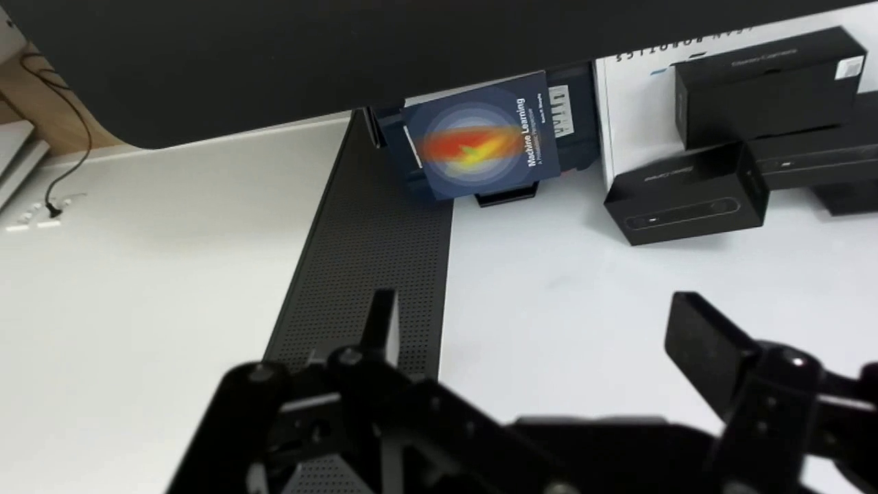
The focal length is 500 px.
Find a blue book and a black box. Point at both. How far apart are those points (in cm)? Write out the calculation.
Blue book: pixel (480, 131), depth: about 84.1 cm
Black box: pixel (772, 88), depth: about 65.0 cm
Gap in the image plane: about 36.2 cm
Depth gap = 84.1 - 65.0 = 19.1 cm
Total distance = sqrt(gap in the image plane^2 + depth gap^2) = sqrt(36.2^2 + 19.1^2) = 40.9 cm
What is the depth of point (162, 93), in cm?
58.0
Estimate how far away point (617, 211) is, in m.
0.816
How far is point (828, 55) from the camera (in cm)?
62.1
